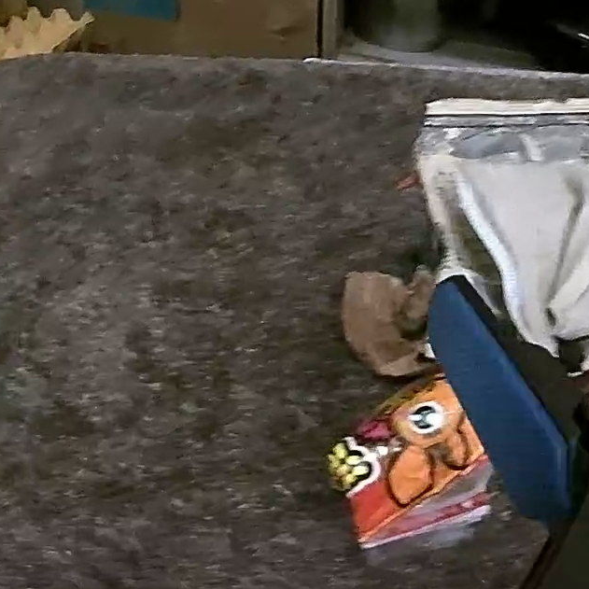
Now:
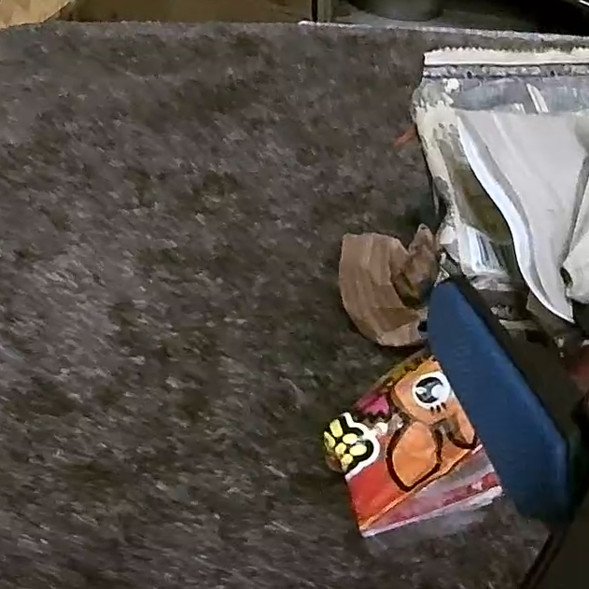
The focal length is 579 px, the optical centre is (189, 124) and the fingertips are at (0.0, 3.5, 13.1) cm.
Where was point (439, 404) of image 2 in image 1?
[433, 430]
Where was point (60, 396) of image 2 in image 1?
[82, 419]
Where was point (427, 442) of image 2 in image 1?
[421, 464]
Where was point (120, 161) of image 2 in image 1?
[135, 195]
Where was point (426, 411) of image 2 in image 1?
[421, 436]
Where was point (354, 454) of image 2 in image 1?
[356, 474]
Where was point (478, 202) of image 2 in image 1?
[472, 245]
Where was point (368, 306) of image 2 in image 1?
[369, 339]
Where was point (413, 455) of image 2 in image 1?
[408, 476]
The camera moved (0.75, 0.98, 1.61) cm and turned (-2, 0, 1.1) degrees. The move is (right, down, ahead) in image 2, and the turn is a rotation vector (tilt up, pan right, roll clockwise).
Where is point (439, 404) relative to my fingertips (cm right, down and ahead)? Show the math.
Match in image 1: (433, 430)
Lens distortion: too large to triangulate
Depth by eye ≈ 14.2 cm
Right of the camera ≈ 7.2 cm
Down from the camera ≈ 8.1 cm
From the fingertips = (right, down, depth) - fingertips = (7.2, 8.1, 14.2) - (0.0, 3.5, 13.1) = (7.2, 4.6, 1.1) cm
Would closing now pinch that exact spot? no
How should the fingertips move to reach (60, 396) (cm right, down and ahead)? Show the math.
Match in image 1: (82, 419)
Lens distortion: large, but it has little effect on this depth
With the camera's turn undone = (82, 419) rotated by (2, 0, -1.1) degrees = (89, 396)
Disparity in x = 89 - 60 = 29 px
Pixels from centre = 89 - 189 = -100 px
Depth = (focal length * move right - pixels from centre * move ahead) / disparity = (579 * 0.75 - (-100) * 1.61) / 29 = (434.25 - (-161)) / 29 = 595.25 / 29 = 20.5 cm
Right of the camera ≈ -5.1 cm
Down from the camera ≈ 10.7 cm
From the fingertips = (right, down, depth) - fingertips = (-5.1, 10.7, 20.5) - (0.0, 3.5, 13.1) = (-5.1, 7.2, 7.4) cm
Would closing now pinch that exact spot? no
